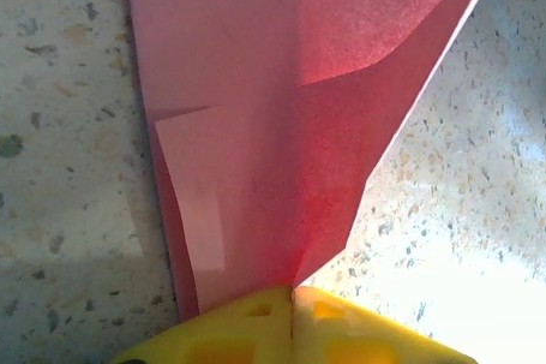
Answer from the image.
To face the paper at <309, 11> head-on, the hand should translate 0.1 inches to the right and 2.0 inches up.
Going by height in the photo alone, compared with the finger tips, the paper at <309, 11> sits higher.
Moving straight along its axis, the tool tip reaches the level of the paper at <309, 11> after 1.6 inches.
